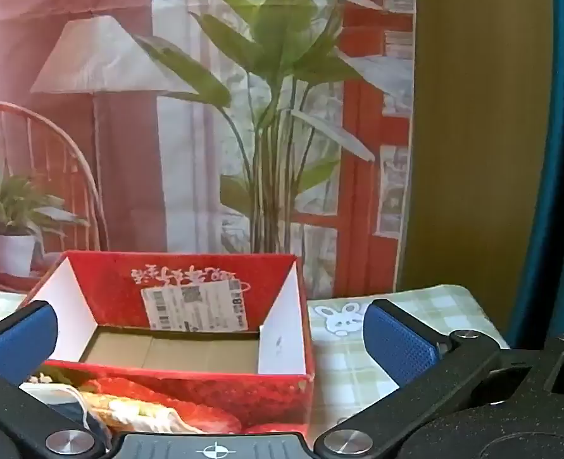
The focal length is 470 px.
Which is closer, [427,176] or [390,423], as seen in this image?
[390,423]

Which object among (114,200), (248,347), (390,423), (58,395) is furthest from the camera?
(114,200)

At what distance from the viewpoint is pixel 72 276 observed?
597 mm

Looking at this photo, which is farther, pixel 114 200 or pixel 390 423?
pixel 114 200

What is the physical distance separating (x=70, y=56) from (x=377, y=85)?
0.502 metres

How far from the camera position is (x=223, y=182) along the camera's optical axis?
769mm

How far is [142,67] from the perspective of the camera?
27.39 inches

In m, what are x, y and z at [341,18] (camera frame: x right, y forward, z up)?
(0.098, 0.663, 0.314)

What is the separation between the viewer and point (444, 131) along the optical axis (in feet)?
2.392

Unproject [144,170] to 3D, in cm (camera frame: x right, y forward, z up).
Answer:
(-23.0, 76.4, 9.7)

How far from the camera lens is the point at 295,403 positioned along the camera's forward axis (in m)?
0.401

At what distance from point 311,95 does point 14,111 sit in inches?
20.48

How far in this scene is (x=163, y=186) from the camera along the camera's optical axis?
774 millimetres

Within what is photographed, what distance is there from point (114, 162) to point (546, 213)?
754 millimetres

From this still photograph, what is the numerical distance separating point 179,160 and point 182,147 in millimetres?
22

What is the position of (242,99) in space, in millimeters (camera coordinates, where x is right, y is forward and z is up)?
(-59, 714, 202)

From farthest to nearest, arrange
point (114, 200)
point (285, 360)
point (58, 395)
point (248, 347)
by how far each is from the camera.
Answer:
1. point (114, 200)
2. point (248, 347)
3. point (285, 360)
4. point (58, 395)

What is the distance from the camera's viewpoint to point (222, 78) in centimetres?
70.3

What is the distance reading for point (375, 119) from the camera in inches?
28.37

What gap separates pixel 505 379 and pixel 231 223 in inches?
28.66

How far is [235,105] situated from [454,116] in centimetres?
35.7

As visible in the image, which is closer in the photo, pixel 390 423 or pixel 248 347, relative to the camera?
pixel 390 423

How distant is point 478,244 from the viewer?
805mm
